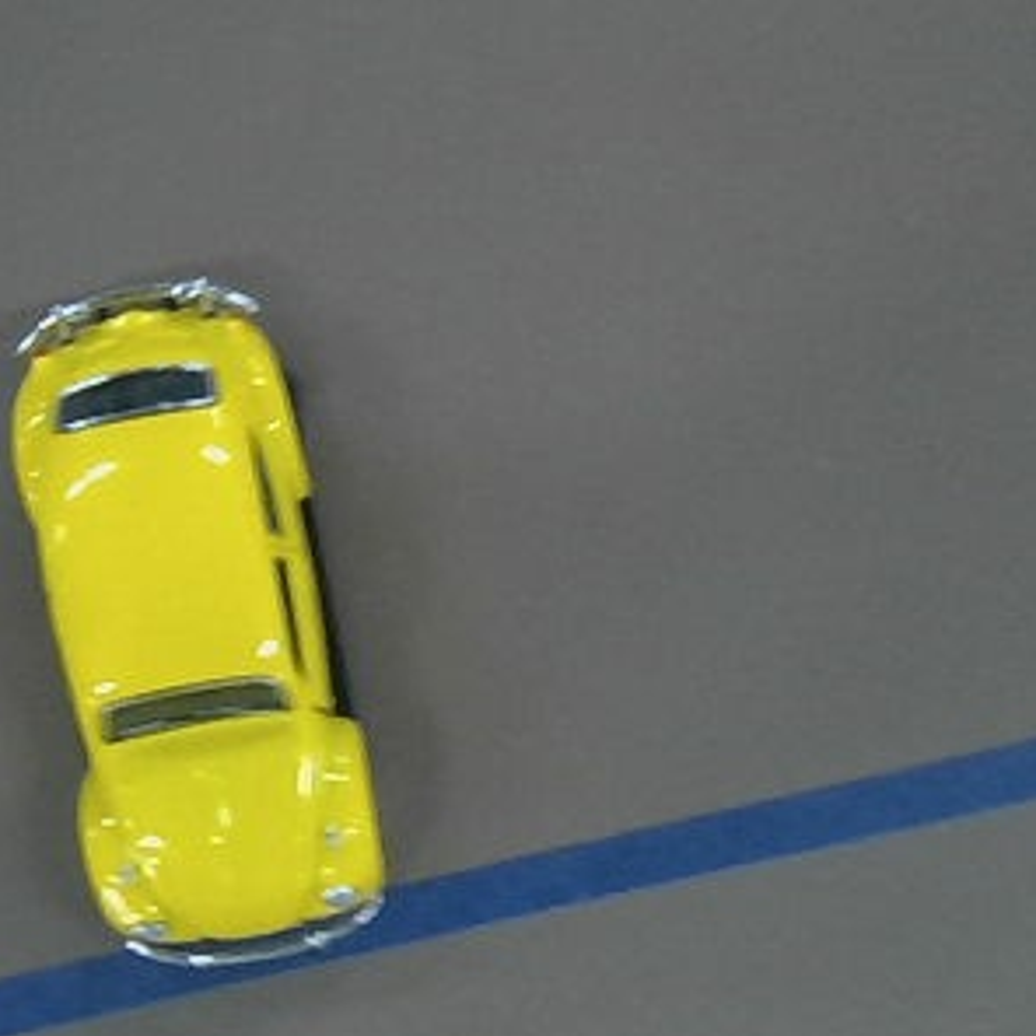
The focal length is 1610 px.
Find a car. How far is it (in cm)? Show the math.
Pixel: (229, 834)
Edge pixels: (60, 647), (322, 601)
Size in the image = √((322 - 60)² + (647 - 601)²) = 266 px
Actual size ≈ 4.3 cm
Distance from the camera = focal length × actual size / size in the image = 1610 × 4.3 / 266 = 26.0 cm
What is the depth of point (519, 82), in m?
0.262
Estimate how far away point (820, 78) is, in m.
0.260
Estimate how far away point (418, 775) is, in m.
0.269
